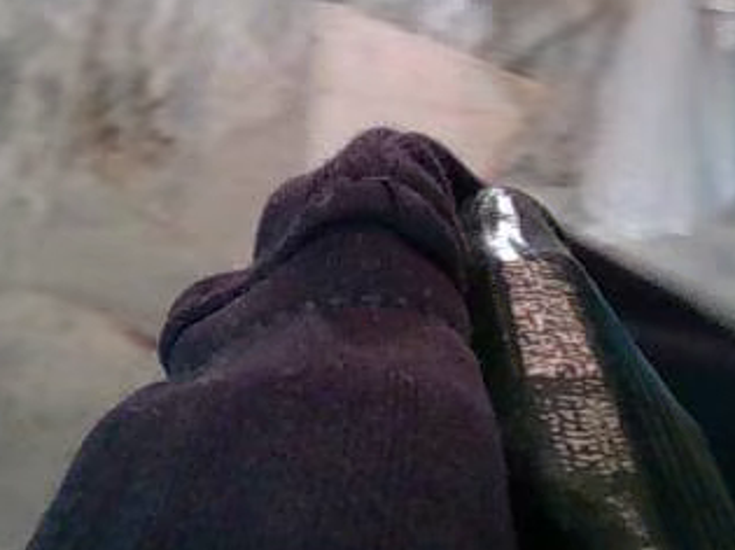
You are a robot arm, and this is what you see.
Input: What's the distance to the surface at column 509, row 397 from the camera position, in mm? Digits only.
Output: 69
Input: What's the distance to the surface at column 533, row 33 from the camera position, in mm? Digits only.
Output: 1156
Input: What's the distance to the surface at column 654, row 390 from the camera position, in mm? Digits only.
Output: 70
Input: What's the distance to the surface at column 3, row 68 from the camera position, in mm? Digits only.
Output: 1233
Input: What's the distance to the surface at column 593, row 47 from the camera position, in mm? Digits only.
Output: 1128
